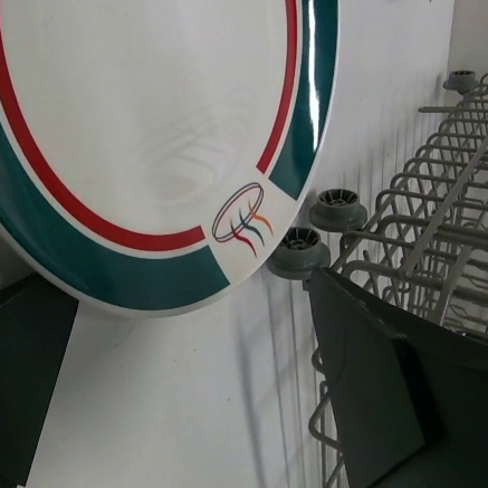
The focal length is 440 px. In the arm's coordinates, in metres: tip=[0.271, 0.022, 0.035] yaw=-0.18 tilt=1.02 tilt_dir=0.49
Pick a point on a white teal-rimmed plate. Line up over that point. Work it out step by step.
White teal-rimmed plate: at (133, 99)
Spot straight below the gripper: (142, 255)
Error right in the picture ~ 0.008 m (as if seen from straight overhead; perspective puts the point's pixel left of the landing spot)
Error up in the picture ~ 0.054 m
Picture right, in the arm's axes = (cos(yaw), sin(yaw)) = (cos(-0.18), sin(-0.18)) = (0.984, -0.179)
Picture up, in the arm's axes = (-sin(yaw), cos(yaw)) = (0.179, 0.984)
Move = error right * picture right + error up * picture up = 0.008 * (0.984, -0.179) + 0.054 * (0.179, 0.984) = (0.018, 0.052) m
Target = tip + move = (0.271, 0.022) + (0.018, 0.052) = (0.289, 0.074) m
Distance to move = sqrt(0.018**2 + 0.052**2) = 0.055 m
Lined up before the move (within 0.02 m)? 0.055 >= 0.02, so no
